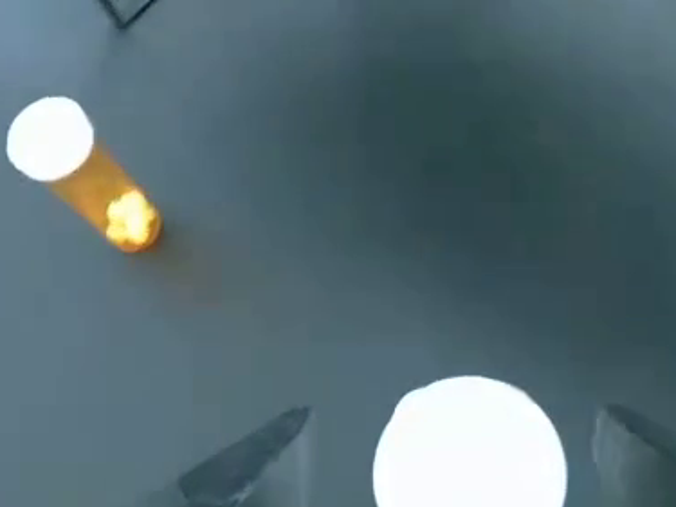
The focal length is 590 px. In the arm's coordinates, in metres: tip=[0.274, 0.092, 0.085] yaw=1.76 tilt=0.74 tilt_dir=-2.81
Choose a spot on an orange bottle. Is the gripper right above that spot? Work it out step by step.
Orange bottle: pixel (82, 166)
Spot straight below the gripper: (455, 438)
Error right in the picture ≈ -0.124 m
Error up in the picture ≈ 0.098 m
Picture right, in the arm's axes = (cos(yaw), sin(yaw)) = (cos(1.76), sin(1.76)) = (-0.188, 0.982)
Picture up, in the arm's axes = (-sin(yaw), cos(yaw)) = (-0.982, -0.188)
Move = error right × picture right + error up × picture up = -0.124 × (-0.188, 0.982) + 0.098 × (-0.982, -0.188) = (-0.073, -0.140) m
New position = tip + move = (0.274, 0.092) + (-0.073, -0.140) = (0.201, -0.048) m
Length of the move = √((-0.073)² + (-0.140)²) = 0.158 m
Lined up (within 0.02 m)? 0.158 ≥ 0.02, so no
